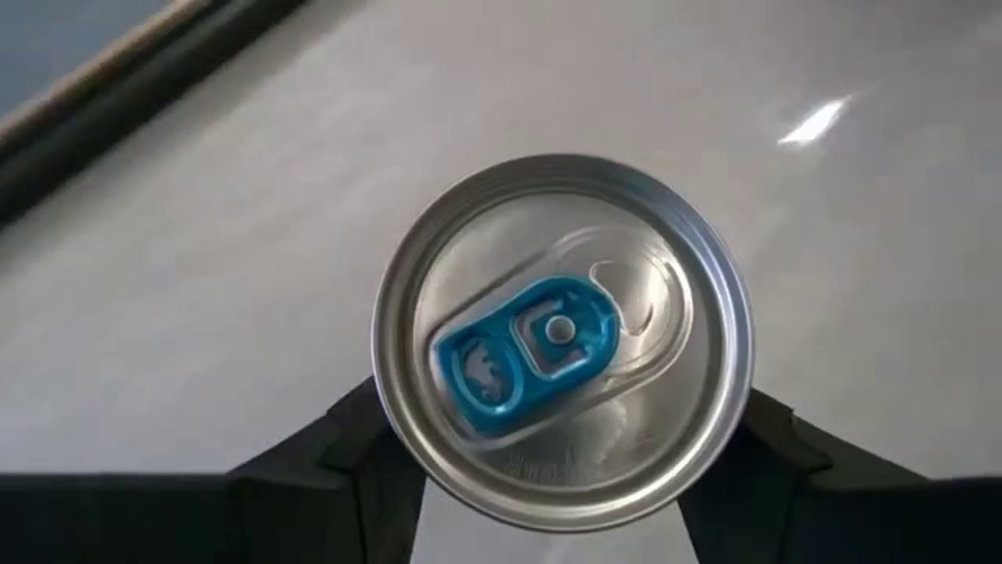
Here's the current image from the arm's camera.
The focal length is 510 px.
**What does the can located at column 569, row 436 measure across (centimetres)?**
6

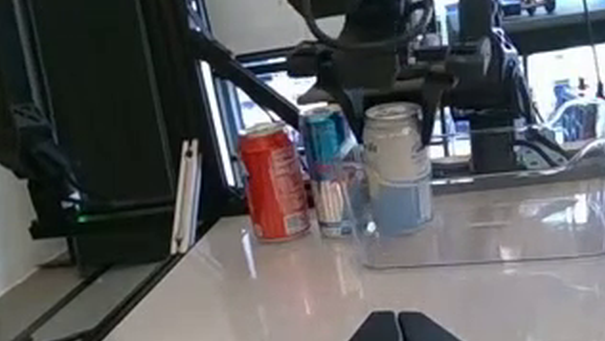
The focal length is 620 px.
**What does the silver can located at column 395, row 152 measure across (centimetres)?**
6

